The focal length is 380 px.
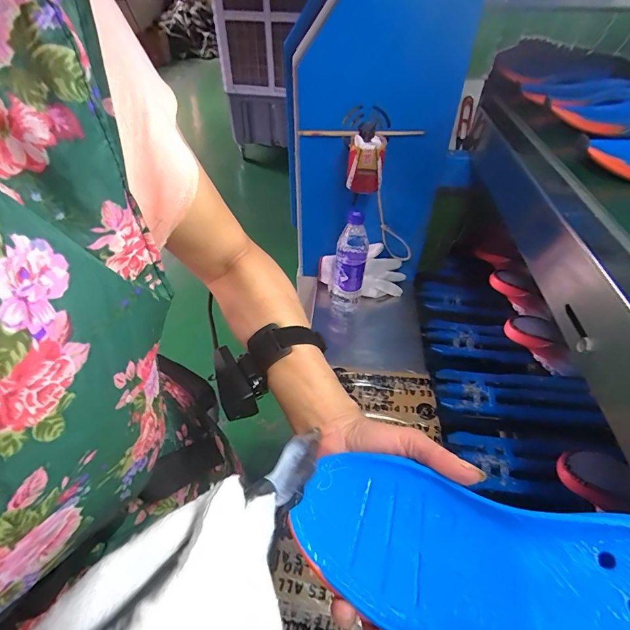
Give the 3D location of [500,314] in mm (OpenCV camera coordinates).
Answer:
(418, -1, 848)

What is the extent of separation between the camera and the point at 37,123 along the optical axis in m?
0.145

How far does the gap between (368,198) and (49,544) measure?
0.702 m

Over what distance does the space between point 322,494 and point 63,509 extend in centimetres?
15.2

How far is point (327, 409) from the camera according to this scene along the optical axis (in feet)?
1.007

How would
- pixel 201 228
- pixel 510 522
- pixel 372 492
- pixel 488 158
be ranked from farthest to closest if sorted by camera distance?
pixel 488 158, pixel 201 228, pixel 372 492, pixel 510 522

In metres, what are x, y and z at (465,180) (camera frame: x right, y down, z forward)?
(0.292, -0.261, 0.730)

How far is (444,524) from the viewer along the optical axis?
0.743ft

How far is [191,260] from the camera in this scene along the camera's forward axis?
1.135ft

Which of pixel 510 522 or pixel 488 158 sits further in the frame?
pixel 488 158

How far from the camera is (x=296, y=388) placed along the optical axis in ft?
1.054

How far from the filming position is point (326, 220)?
820 mm

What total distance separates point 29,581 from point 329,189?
2.407ft

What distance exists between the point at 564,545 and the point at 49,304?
0.265 m

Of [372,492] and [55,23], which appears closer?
[55,23]

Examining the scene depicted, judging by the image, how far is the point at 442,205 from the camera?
811 mm

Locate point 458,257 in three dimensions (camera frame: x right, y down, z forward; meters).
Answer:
(0.346, -0.140, 0.907)

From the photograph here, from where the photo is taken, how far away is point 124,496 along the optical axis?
233 mm

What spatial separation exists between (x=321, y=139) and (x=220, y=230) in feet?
1.563

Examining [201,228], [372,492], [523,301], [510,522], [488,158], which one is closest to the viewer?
[510,522]

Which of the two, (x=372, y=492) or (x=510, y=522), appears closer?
(x=510, y=522)

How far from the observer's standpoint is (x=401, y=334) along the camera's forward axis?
817mm

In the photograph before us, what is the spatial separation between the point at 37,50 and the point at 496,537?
1.008 ft
